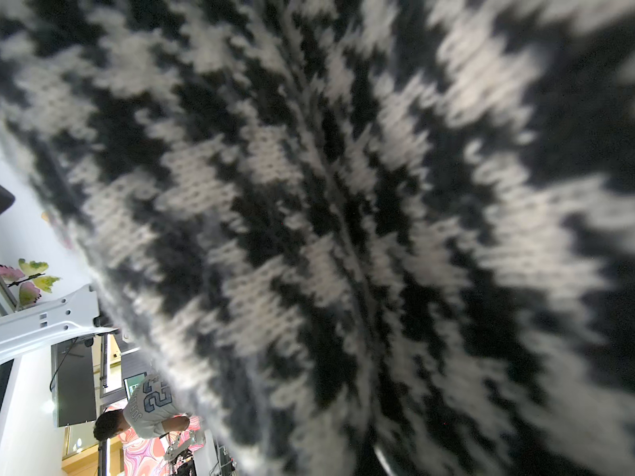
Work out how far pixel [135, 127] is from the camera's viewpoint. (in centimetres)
4.9
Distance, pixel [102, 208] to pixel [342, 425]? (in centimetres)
6.6
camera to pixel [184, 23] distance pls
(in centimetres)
5.4
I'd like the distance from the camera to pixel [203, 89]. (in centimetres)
5.4
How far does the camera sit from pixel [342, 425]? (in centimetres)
6.2
